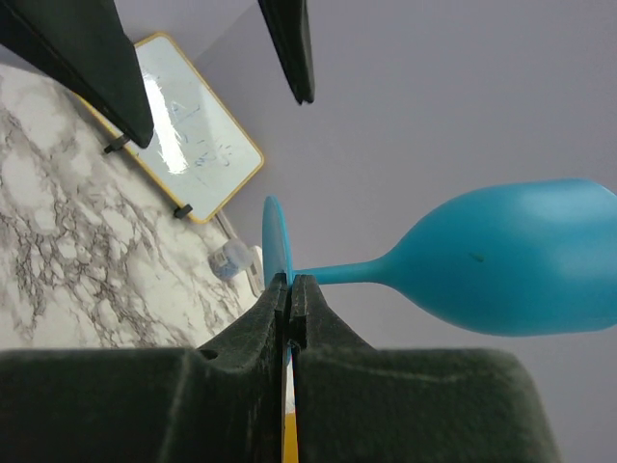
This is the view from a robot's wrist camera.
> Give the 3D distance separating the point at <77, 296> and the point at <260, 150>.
18.1 in
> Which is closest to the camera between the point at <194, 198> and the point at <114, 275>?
The point at <114, 275>
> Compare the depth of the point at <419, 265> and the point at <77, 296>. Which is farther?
The point at <77, 296>
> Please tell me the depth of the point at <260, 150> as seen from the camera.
30.8 in
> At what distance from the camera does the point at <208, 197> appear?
27.0 in
